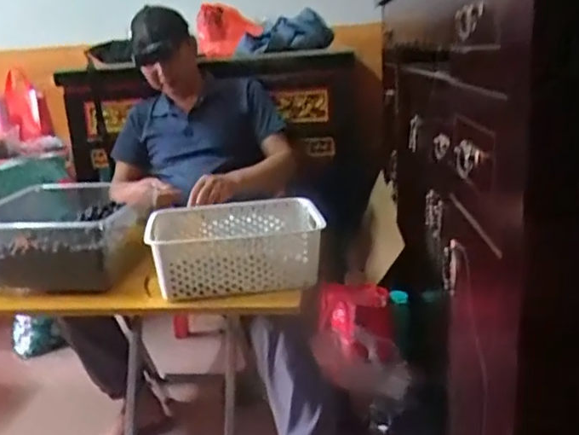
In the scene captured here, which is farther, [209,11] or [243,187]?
[209,11]

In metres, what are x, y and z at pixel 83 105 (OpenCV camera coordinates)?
(-0.660, -0.359, 1.850)

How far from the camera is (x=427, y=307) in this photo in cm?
156.2

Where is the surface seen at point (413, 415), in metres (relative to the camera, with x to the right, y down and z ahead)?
(0.286, 0.457, 1.362)

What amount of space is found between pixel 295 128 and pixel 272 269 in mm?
933

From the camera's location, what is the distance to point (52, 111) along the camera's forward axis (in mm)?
2680

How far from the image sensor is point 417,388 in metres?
1.382

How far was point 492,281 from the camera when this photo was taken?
3.699 feet

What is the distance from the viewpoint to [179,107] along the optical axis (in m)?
1.638

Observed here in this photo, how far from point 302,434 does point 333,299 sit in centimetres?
46.2

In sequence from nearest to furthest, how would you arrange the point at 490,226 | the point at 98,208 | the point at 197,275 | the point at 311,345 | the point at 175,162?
the point at 490,226 < the point at 197,275 < the point at 98,208 < the point at 311,345 < the point at 175,162

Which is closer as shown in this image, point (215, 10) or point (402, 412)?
point (402, 412)

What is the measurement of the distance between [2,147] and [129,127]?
33.14 inches

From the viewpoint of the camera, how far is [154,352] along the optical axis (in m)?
1.370

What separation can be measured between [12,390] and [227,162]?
3.041 feet

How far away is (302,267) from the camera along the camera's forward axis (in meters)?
1.005

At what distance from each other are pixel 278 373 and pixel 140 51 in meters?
0.918

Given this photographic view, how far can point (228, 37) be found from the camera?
77.41 inches

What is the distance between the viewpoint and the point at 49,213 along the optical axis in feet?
3.845

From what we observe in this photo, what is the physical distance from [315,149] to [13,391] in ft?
3.932

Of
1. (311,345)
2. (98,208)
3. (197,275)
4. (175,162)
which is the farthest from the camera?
(175,162)

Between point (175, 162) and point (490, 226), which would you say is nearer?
point (490, 226)

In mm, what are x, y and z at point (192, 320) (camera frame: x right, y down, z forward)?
(-217, 230, 1304)
